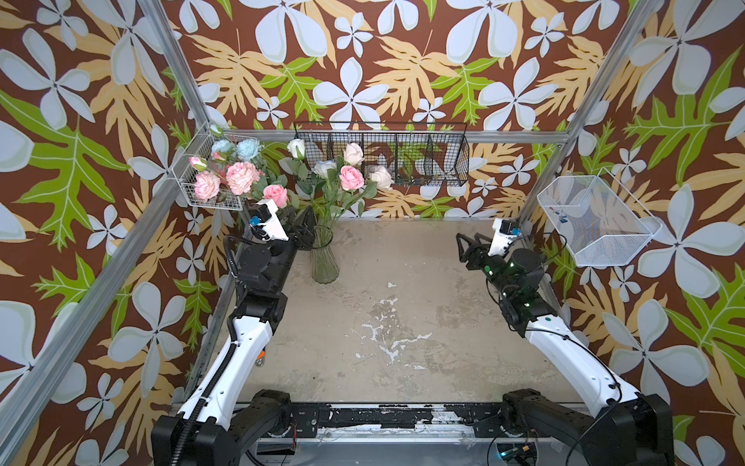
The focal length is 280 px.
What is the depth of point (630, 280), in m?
0.74
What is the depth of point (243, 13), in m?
0.71
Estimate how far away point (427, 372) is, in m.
0.84
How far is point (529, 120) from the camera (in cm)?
93.0
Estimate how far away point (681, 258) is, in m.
0.61
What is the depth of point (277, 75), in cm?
82.3
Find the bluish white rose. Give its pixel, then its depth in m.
(321, 167), 0.817 m
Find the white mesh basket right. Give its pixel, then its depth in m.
(599, 225), 0.834 m
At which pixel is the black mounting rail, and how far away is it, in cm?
(298, 419), 75.4 cm
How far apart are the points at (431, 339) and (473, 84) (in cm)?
78.4
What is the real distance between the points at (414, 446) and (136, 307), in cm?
75.2
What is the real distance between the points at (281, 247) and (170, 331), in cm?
44.9
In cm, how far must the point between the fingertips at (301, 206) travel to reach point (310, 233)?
7.6
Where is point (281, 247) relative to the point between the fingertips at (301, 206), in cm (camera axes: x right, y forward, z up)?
-2.6, -7.0, -9.6
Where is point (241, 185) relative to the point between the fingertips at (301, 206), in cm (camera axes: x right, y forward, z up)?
-12.2, -4.6, 4.1
